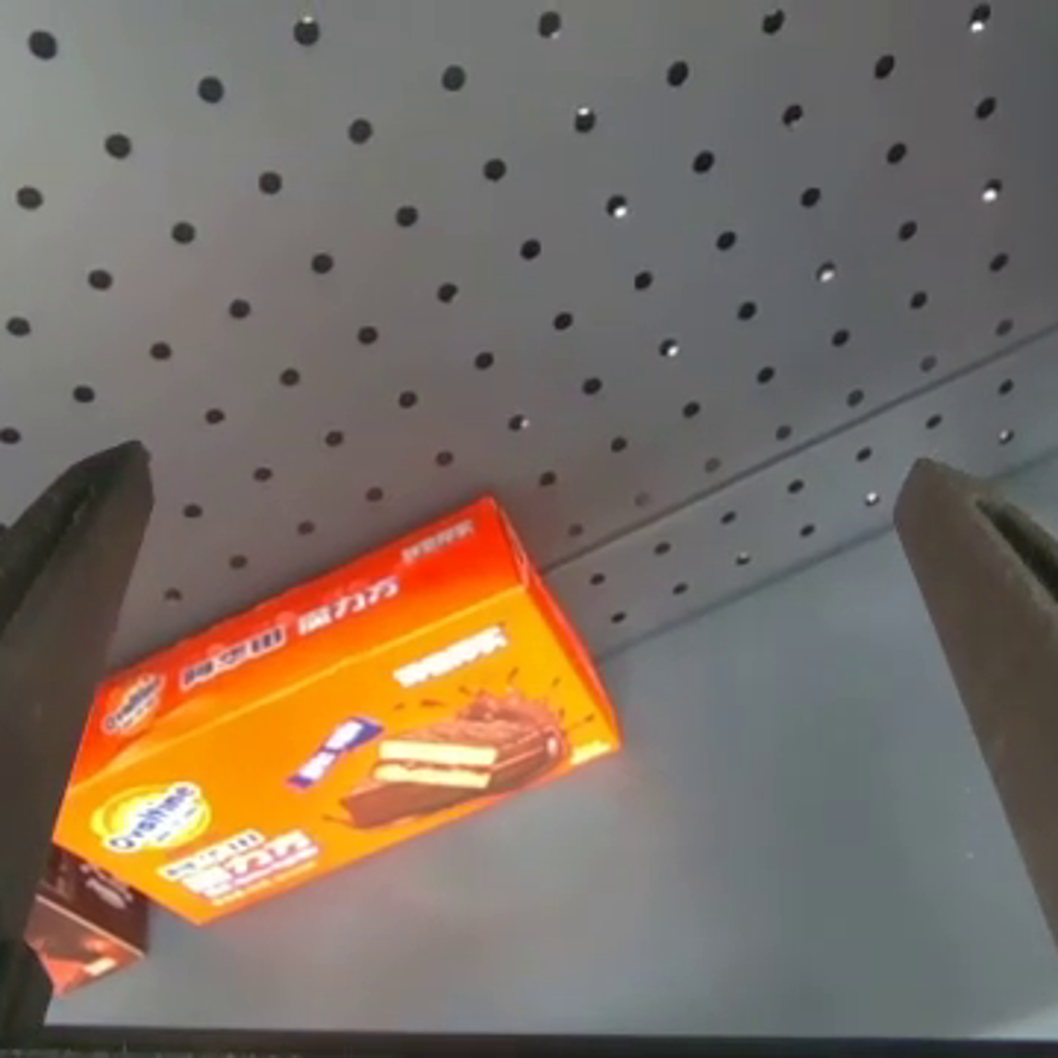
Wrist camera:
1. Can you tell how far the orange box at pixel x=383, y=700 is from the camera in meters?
0.288 m
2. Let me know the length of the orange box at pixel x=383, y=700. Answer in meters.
0.174 m
